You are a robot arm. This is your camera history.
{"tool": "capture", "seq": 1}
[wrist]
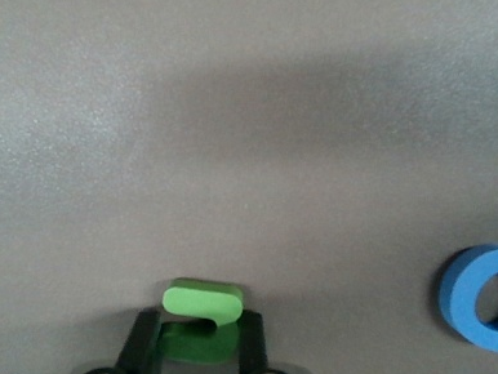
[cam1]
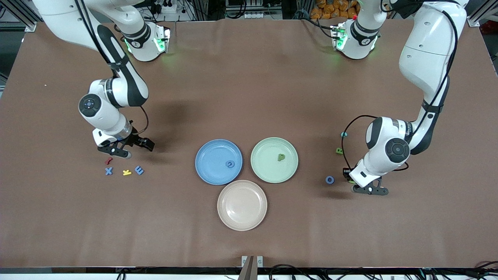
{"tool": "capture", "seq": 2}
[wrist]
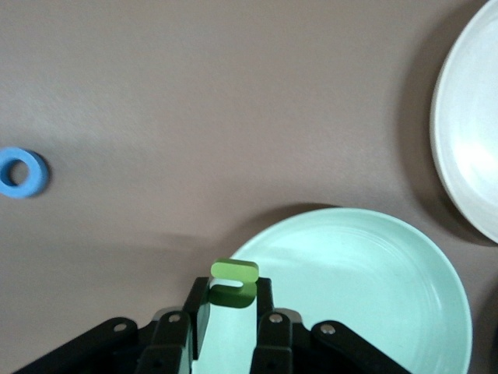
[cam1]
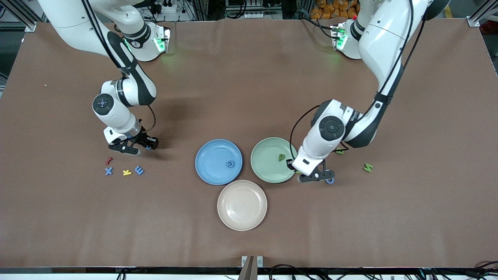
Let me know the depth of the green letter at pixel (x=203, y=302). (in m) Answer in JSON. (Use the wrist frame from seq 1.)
{"answer_m": 0.151}

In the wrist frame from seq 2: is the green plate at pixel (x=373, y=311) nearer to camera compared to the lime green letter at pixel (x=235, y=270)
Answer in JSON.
{"answer": false}

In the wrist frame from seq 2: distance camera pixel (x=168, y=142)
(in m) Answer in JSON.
{"answer_m": 0.208}

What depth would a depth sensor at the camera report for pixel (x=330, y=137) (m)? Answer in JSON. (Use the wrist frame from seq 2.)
{"answer_m": 0.219}

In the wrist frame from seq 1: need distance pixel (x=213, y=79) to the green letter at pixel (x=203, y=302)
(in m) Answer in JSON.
{"answer_m": 0.067}

